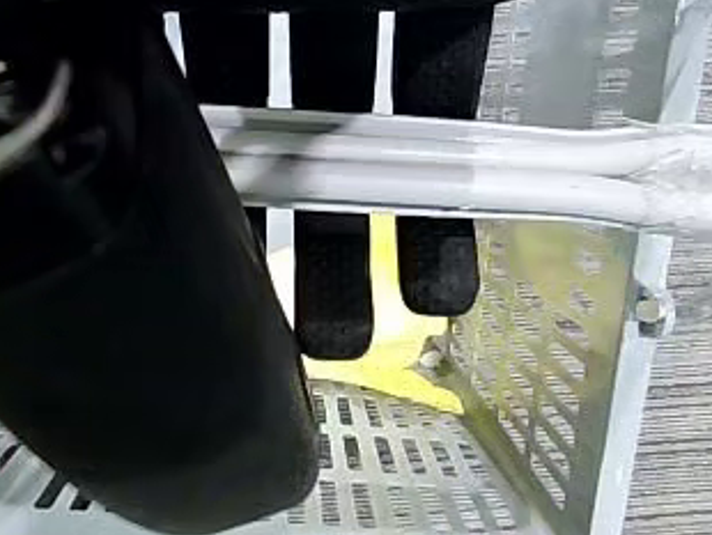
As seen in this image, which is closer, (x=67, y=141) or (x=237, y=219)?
(x=67, y=141)

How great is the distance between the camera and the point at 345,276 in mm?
142

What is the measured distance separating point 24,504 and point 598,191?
27.2 centimetres

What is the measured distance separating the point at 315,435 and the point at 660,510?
1.972 feet

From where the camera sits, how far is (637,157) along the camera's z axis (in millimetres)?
129

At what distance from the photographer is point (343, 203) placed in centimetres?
11.9

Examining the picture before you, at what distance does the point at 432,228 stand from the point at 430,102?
0.025m

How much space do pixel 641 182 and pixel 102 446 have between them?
0.101m

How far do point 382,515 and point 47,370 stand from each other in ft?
0.873

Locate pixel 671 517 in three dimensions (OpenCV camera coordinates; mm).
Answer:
(266, 212, 635)

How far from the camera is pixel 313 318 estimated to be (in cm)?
14.7

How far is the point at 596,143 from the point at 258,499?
0.085 meters

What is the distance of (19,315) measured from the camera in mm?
65

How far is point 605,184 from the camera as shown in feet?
0.420

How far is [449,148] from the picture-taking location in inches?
4.81

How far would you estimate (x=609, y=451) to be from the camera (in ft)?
0.939

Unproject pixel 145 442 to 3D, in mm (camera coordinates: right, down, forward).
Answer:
(-27, 22, 88)

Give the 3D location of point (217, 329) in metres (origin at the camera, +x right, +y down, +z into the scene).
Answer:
(-0.017, 0.007, 0.082)

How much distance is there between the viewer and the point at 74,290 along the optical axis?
0.213 ft
